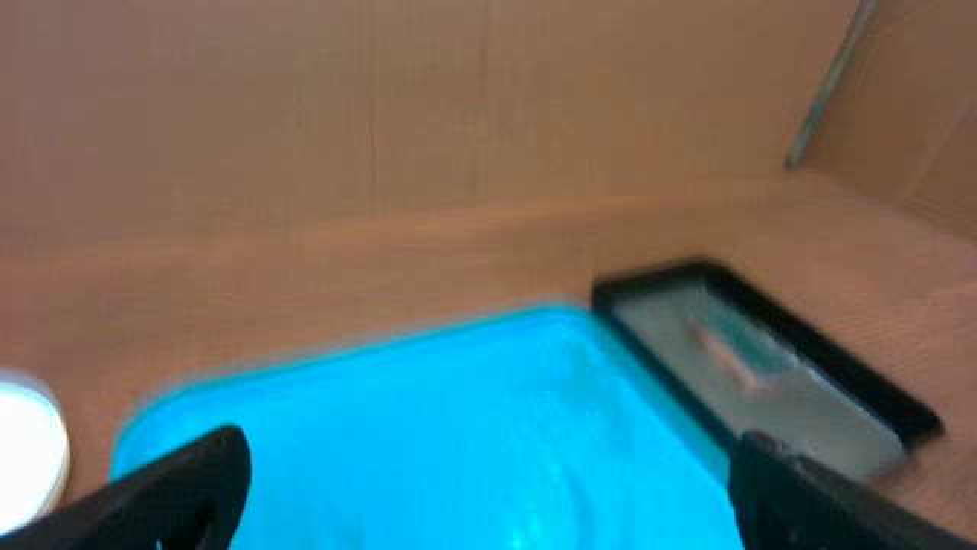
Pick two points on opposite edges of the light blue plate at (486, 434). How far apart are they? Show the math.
Physical size: about 42.8 cm
Edge pixels: (125, 427), (698, 427)
Apparent size = 698 - 125 = 573 px
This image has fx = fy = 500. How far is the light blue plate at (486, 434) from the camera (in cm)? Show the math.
Distance from the camera = focal length * physical size / apparent size = 500 * 42.8 / 573 = 37.3 cm
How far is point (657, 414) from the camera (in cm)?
41.1
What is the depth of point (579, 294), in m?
0.535
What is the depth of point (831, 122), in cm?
98.9
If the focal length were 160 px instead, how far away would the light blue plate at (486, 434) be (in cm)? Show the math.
Distance from the camera = focal length * physical size / apparent size = 160 * 42.8 / 573 = 12.0 cm
